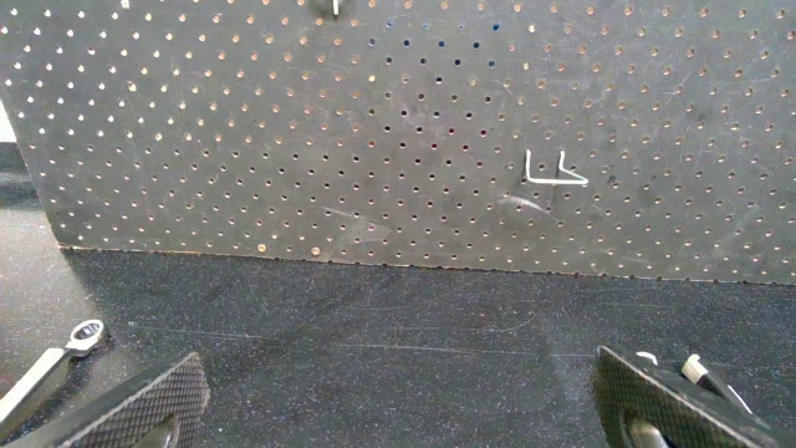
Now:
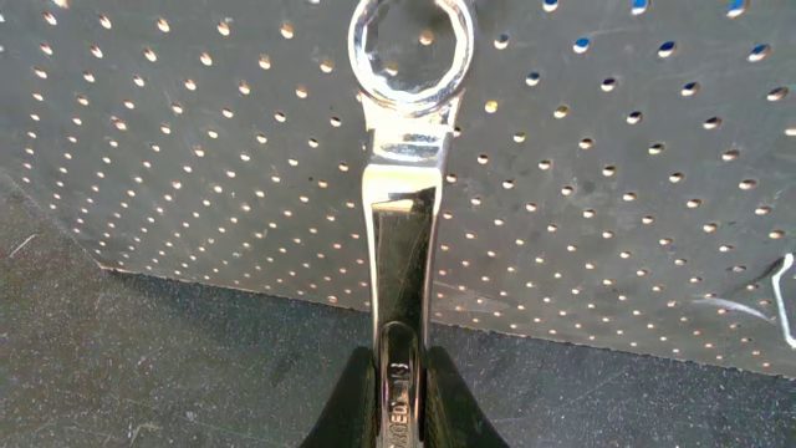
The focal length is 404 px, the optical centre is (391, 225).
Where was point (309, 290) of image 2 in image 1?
[243, 242]
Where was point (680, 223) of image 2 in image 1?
[468, 132]
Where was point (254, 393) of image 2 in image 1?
[191, 307]
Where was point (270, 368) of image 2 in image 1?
[206, 294]
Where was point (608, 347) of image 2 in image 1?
[467, 267]
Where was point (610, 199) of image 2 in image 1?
[427, 118]
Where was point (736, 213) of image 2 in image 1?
[491, 121]
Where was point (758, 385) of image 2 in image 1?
[565, 280]
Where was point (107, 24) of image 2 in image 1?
[148, 17]
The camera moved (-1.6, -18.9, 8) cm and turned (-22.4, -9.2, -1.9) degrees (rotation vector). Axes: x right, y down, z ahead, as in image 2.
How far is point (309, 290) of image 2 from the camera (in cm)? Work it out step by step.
In image 1: (243, 242)
Lens distortion: small
Corrected for the turn = (243, 242) rotated by (22.4, 9.2, 1.9) degrees = (309, 77)
Parallax in y = 77 - 290 = -213 px
Pixels from centre = 77 - 225 = -148 px
Depth = (focal length * move down - pixels from centre * move ahead) / parallax = (404 * (-18.9) - (-148) * 8) / (-213) = (-7635.6 - (-1184)) / (-213) = -6451.6 / (-213) = 30.3 cm
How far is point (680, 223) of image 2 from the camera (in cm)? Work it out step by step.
In image 1: (468, 132)
Lens distortion: small
Corrected for the turn = (468, 132) rotated by (22.4, 9.2, 1.9) degrees = (569, -68)
Parallax in y = -68 - 223 = -291 px
Pixels from centre = -68 - 225 = -293 px
Depth = (focal length * move down - pixels from centre * move ahead) / parallax = (404 * (-18.9) - (-293) * 8) / (-291) = (-7635.6 - (-2344)) / (-291) = -5291.6 / (-291) = 18.2 cm
